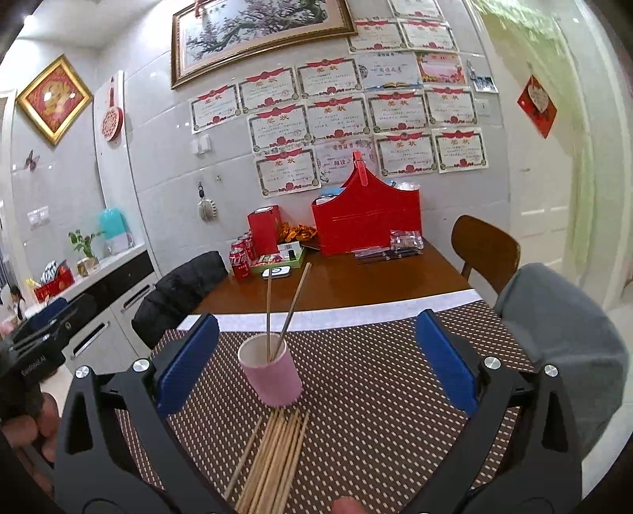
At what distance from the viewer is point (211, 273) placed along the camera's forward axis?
2.973ft

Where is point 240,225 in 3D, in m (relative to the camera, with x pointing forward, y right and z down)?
(1.169, -0.384, -0.088)

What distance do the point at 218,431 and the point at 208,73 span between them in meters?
1.38

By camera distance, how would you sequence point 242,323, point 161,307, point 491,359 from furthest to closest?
1. point 161,307
2. point 242,323
3. point 491,359

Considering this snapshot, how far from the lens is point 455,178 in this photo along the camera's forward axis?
98.6 cm

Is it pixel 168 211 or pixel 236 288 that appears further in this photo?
pixel 168 211

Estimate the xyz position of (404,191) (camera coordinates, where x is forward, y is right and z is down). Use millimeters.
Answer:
(837, 314, -191)

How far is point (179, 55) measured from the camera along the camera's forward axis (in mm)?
864

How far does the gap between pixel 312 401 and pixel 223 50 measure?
1.41 meters

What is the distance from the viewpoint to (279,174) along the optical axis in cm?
106.8

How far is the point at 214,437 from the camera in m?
0.28

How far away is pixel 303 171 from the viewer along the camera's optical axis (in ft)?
3.46

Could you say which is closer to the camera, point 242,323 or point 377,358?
point 377,358

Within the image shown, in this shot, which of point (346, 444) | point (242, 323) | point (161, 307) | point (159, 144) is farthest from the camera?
point (159, 144)

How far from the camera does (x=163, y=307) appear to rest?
0.68m

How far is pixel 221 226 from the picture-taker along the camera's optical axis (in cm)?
118.1

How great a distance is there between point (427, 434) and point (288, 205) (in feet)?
3.36

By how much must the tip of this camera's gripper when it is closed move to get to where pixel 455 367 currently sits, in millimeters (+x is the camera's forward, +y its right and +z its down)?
(-59, 49, 9)

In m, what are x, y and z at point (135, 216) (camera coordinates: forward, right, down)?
(1.196, -1.131, -0.166)

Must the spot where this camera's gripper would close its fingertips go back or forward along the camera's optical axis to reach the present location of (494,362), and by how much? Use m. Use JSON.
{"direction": "back", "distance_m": 0.068}

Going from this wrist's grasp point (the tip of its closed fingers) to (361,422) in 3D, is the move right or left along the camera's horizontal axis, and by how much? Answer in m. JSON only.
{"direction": "right", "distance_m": 0.064}

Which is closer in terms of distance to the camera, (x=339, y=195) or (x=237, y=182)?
(x=339, y=195)

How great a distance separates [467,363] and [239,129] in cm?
118.2

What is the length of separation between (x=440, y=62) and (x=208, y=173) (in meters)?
1.26

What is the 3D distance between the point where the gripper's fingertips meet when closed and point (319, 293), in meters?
0.57

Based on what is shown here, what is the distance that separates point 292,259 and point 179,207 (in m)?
0.76

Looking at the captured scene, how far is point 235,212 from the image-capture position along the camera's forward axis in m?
1.15
